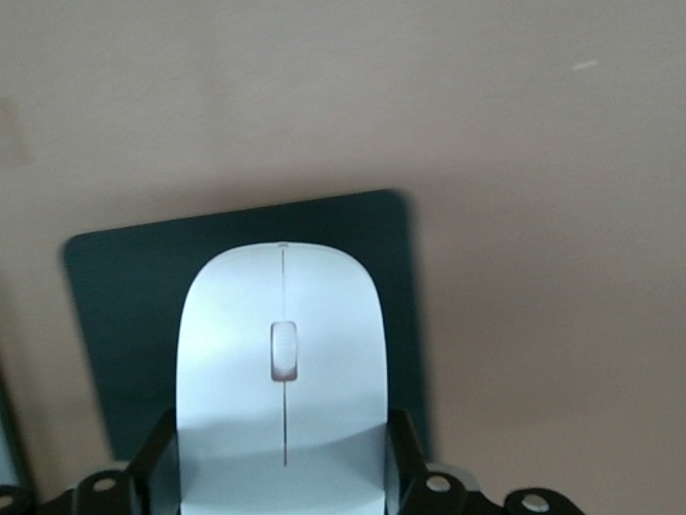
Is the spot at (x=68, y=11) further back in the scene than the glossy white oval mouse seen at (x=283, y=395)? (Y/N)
Y
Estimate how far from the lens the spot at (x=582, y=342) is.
Approximately 0.276 m
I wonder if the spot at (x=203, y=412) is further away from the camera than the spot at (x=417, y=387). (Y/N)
N
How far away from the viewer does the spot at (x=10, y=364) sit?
Approximately 0.242 m
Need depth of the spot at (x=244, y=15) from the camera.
Approximately 0.219 m
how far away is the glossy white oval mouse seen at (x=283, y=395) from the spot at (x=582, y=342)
Approximately 0.196 m
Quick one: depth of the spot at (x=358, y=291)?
Approximately 0.150 m
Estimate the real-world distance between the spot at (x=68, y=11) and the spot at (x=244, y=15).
Approximately 0.075 m
